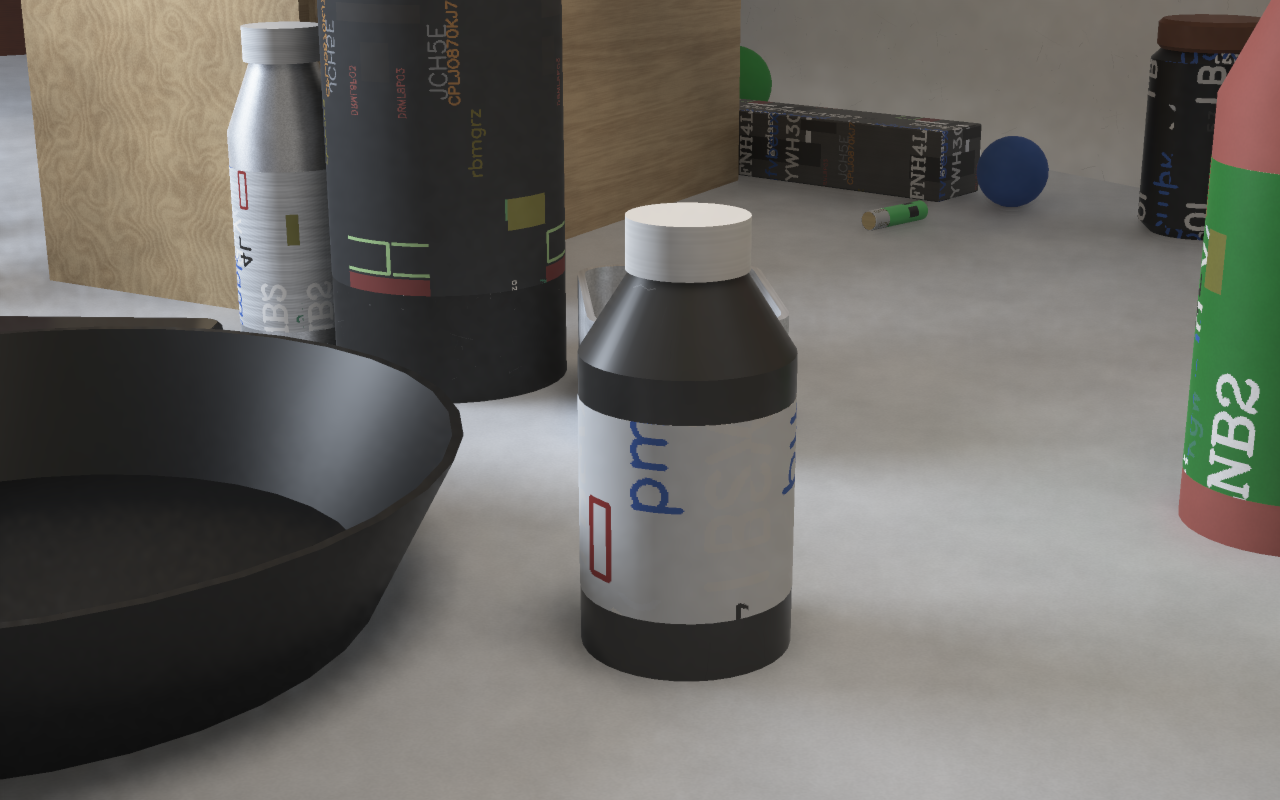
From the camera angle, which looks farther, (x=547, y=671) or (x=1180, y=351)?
(x=1180, y=351)

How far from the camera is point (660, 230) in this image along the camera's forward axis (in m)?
0.401

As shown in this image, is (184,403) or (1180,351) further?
(1180,351)

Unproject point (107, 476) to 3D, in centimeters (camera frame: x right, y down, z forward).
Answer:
(-16.7, 2.4, 54.9)

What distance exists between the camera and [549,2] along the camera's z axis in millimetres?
620

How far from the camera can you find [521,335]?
0.639 metres

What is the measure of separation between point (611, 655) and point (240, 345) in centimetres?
19.2

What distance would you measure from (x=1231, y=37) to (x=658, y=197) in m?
0.314

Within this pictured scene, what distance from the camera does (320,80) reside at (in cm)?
66.3

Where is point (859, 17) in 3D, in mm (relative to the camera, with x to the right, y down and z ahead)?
(175, -306, 1401)

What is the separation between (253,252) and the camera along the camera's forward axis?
0.668m

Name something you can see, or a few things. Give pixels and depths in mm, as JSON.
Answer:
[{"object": "box", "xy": [859, 150], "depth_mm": 1032}, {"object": "ball", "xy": [1012, 171], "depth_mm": 968}]

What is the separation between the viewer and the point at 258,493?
534mm

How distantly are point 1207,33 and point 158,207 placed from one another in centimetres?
51.4

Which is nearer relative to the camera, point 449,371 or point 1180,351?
point 449,371

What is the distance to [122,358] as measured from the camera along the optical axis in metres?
0.559

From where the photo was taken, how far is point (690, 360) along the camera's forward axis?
0.400m

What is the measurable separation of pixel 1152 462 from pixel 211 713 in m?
0.322
